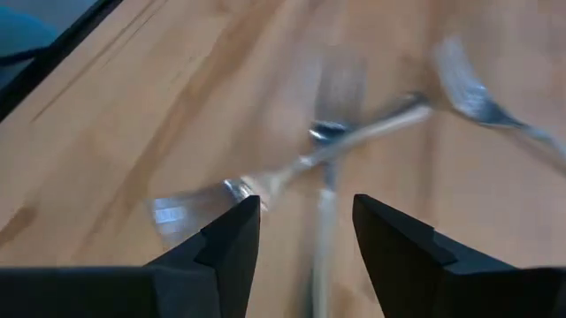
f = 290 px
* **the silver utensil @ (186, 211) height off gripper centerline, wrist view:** Down by 1 inch
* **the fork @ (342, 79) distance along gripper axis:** 5 inches
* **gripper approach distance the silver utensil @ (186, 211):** 2 inches
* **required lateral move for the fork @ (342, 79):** Right
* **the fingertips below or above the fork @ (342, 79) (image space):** Below
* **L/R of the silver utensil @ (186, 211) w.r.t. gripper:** Left
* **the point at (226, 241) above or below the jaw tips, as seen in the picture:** Below
